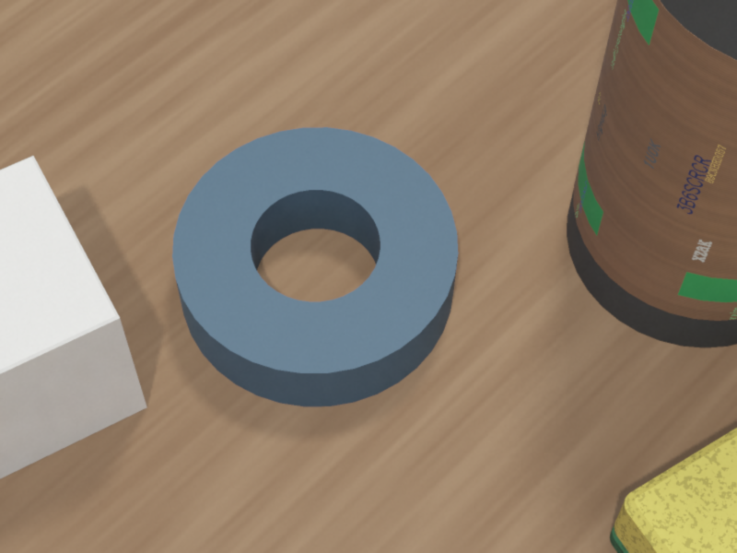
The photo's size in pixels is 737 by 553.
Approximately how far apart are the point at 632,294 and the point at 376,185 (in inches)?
2.72

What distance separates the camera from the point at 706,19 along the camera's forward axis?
0.272 meters

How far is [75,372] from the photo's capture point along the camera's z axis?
1.077ft

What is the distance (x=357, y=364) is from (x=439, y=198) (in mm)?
50

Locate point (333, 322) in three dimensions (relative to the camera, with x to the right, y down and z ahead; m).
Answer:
(-0.008, 0.011, 0.351)

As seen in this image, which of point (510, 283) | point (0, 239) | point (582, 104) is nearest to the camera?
point (0, 239)

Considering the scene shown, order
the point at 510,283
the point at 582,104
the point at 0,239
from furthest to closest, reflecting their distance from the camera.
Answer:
the point at 582,104, the point at 510,283, the point at 0,239

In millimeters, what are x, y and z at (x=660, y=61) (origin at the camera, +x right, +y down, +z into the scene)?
(58, -43, 291)

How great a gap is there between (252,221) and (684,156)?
11.2 cm

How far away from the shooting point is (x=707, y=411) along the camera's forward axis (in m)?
0.361

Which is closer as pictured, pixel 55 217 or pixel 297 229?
pixel 55 217

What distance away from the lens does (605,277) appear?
0.364m

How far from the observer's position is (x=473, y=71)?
41.2 centimetres

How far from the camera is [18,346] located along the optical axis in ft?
1.033

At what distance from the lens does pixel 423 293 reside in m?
0.355

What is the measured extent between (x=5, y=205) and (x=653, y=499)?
0.159 meters

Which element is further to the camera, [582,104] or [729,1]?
[582,104]

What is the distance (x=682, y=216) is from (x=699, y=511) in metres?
0.065

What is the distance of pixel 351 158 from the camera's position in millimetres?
374

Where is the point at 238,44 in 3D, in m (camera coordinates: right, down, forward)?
(-0.037, -0.065, 0.416)

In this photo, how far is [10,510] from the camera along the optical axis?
1.141 feet

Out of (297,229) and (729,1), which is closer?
(729,1)

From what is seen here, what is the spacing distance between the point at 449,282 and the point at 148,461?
0.084m
